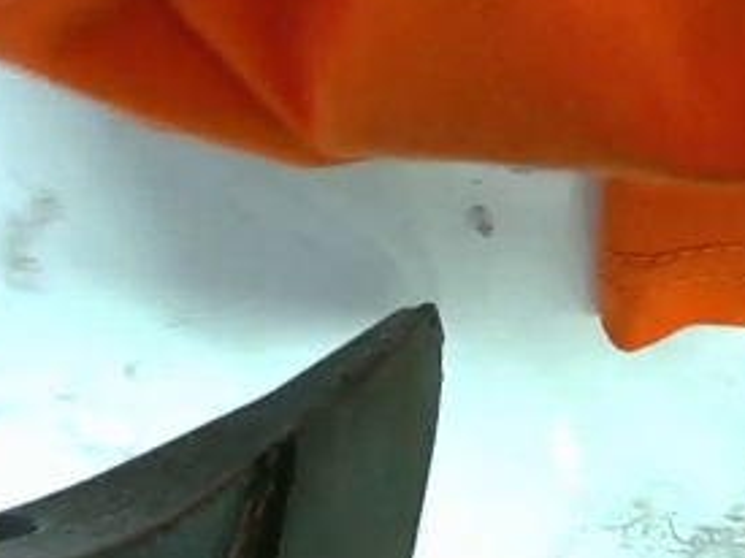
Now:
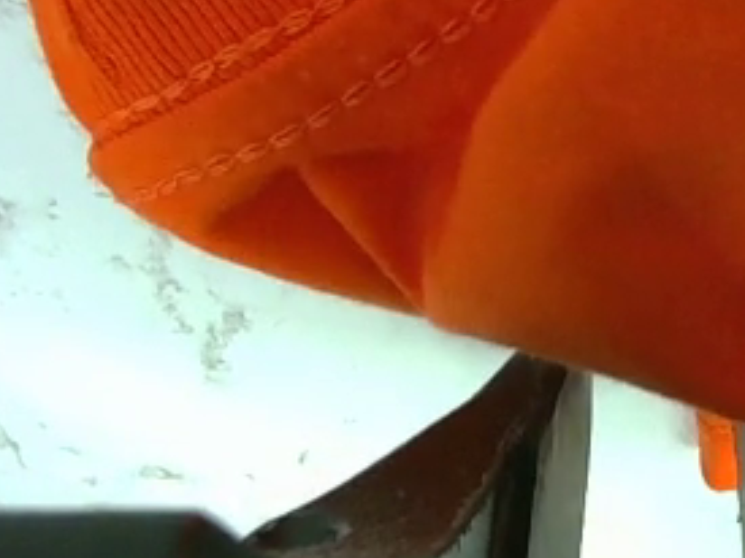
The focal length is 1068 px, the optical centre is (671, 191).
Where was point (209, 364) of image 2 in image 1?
[15, 264]
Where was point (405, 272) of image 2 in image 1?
[285, 93]
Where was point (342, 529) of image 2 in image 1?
on the gripper
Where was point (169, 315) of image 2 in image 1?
out of view
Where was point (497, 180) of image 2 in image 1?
out of view
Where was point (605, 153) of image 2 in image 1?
out of view
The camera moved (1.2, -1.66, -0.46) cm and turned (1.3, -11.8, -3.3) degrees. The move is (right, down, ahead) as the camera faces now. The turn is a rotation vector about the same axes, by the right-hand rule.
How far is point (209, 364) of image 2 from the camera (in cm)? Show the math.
Same point in image 1: (15, 264)
Lens distortion: too large to triangulate
Depth ≈ 15.5 cm
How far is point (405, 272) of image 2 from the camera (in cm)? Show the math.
Same point in image 1: (285, 93)
Lens distortion: small
With the camera's turn undone = (285, 93) rotated by (-1.3, 11.8, 3.3) degrees = (525, 107)
Parallax in y = 107 - 272 = -165 px
Pixels from centre = 107 - 191 = -84 px
Depth = (focal length * move down - pixels from centre * move ahead) / parallax = (1068 * (-1.66) - (-84) * (-0.46)) / (-165) = (-1772.88 - 38.64) / (-165) = -1811.52 / (-165) = 11.0 cm
